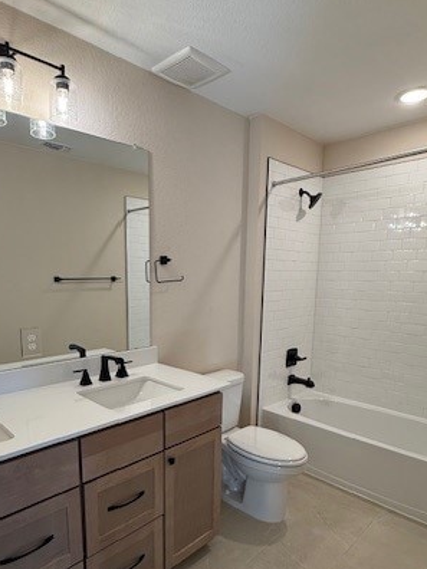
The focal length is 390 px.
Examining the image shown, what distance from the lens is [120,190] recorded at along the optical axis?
6.65ft

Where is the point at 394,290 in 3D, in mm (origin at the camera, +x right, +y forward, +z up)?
(1304, 2991, -79)

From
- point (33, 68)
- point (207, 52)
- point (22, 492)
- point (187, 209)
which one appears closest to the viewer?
point (22, 492)

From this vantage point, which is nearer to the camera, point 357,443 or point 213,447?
point 213,447

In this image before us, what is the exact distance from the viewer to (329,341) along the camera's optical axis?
3298mm

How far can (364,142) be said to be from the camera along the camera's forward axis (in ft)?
10.4

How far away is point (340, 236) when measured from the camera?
328cm

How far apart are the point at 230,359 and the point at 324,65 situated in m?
1.75

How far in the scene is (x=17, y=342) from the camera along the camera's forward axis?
162cm

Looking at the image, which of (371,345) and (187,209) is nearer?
(187,209)

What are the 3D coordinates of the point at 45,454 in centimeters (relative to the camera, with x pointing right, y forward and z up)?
(-54, 113, -55)

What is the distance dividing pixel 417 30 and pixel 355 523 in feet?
8.01

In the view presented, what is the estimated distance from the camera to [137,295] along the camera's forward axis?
208 centimetres

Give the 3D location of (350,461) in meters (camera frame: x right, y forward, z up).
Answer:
(0.88, 2.46, -1.16)

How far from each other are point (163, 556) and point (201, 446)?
50 cm

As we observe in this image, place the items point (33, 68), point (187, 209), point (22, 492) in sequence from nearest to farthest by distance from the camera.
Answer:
point (22, 492), point (33, 68), point (187, 209)

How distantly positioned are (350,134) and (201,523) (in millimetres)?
2839

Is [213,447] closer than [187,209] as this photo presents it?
Yes

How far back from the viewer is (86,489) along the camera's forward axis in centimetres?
124

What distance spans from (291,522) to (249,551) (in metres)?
0.37

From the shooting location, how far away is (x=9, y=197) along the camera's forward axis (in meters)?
1.62

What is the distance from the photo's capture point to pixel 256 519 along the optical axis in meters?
2.10

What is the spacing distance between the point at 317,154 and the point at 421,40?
1.34 m
